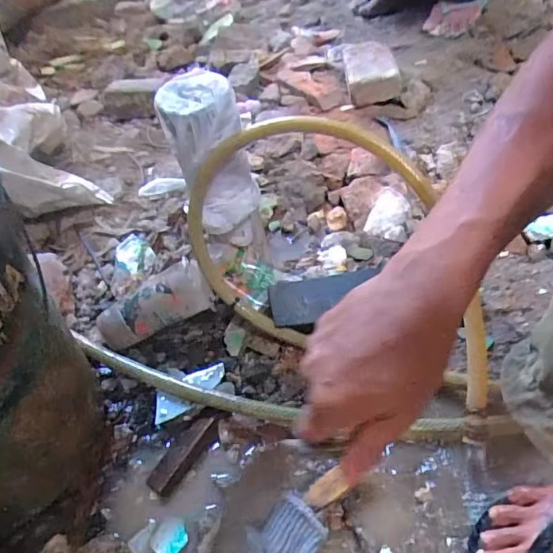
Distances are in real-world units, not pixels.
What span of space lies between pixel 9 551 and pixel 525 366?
57.5cm

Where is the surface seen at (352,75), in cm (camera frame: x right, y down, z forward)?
(16.7, -43.9, 107.0)

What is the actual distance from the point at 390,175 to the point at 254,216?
0.322 metres

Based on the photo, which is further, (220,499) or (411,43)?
(411,43)

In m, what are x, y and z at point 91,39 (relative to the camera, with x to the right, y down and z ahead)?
(-0.597, -0.763, 1.575)

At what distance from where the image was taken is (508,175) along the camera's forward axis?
32.0 cm

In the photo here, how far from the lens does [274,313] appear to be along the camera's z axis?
0.687 metres

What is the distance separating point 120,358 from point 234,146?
1.083 feet

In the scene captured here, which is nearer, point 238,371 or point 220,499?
point 220,499

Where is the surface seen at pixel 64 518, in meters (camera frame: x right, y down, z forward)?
(-0.249, 0.284, 0.573)

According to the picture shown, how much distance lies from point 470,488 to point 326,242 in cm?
45.8

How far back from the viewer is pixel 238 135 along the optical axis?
610 mm

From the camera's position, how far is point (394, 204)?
833 mm

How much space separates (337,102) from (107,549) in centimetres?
95.2

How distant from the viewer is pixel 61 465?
60.8 centimetres

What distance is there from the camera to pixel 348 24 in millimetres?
1416

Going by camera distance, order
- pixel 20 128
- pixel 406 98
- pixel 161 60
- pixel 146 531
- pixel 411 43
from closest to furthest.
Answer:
pixel 146 531, pixel 20 128, pixel 406 98, pixel 411 43, pixel 161 60

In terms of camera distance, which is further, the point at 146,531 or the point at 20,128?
the point at 20,128

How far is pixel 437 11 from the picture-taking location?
1326mm

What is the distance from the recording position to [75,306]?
0.794m

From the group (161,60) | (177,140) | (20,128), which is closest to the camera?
(177,140)

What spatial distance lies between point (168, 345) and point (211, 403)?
129 millimetres

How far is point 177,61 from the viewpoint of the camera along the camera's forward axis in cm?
142.8
